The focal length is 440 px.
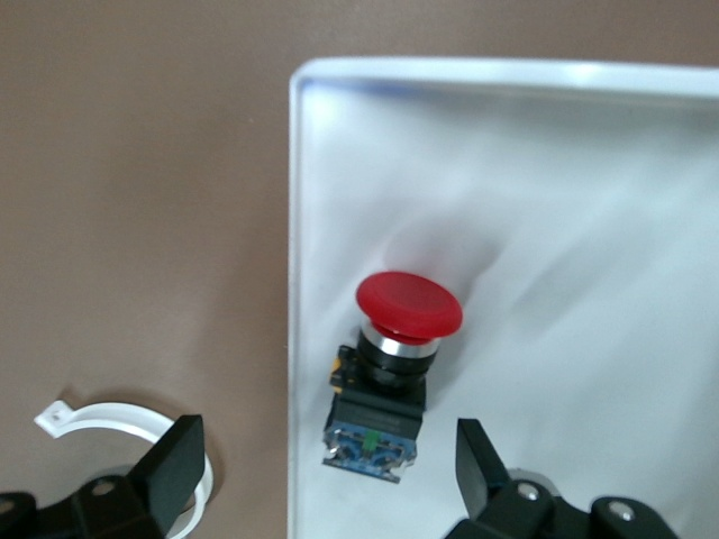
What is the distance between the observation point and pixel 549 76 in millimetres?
138

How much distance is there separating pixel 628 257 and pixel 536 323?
1.67 inches

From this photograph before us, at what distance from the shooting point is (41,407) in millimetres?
398

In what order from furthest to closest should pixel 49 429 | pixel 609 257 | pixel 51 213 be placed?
pixel 49 429 → pixel 51 213 → pixel 609 257

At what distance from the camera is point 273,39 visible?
0.273 meters

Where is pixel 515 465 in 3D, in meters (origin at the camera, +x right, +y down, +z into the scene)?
(0.073, 0.093, 0.207)

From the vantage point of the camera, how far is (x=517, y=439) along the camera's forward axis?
0.656ft

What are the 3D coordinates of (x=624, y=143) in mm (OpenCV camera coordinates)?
(90, -44, 149)

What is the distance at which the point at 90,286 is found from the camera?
0.348 metres

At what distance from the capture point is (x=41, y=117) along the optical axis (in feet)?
0.988

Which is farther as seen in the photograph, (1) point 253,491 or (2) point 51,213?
(1) point 253,491

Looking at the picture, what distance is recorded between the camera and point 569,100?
0.477 feet

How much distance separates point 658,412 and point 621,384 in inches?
0.91

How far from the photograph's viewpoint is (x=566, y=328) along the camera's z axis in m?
0.177

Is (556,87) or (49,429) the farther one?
(49,429)

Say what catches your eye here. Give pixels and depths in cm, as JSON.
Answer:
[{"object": "button", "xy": [396, 359], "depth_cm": 16.0}]

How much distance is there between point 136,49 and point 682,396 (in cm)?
36.0

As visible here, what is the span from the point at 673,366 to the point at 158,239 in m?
0.327
